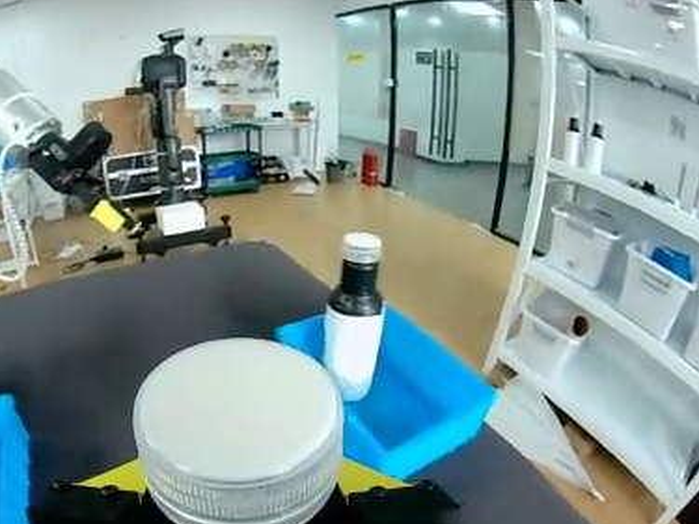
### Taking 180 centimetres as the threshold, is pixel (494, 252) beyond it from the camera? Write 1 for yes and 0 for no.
1

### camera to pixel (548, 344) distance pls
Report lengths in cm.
144 centimetres.

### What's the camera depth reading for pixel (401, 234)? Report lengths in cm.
335 centimetres.

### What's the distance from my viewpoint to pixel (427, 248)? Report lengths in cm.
311 centimetres.

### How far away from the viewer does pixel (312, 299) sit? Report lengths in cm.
69 centimetres.

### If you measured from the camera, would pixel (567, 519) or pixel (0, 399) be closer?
Pixel (0, 399).

